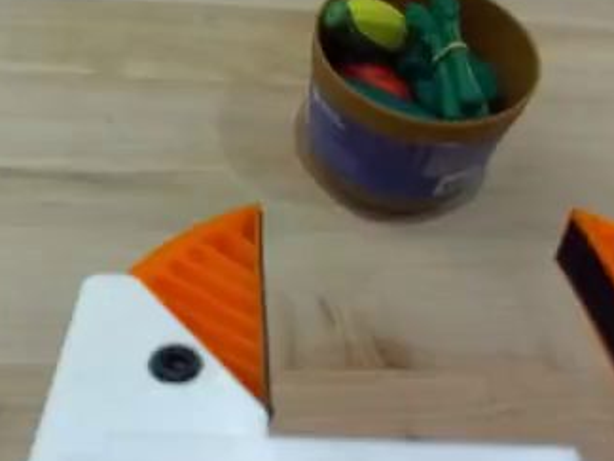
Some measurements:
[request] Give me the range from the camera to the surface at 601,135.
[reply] 0.48 meters
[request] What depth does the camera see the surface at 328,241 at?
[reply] 0.44 meters
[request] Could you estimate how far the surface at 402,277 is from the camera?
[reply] 0.45 meters
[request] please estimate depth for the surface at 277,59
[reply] 0.43 meters
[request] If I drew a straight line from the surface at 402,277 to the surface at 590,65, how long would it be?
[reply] 0.19 meters
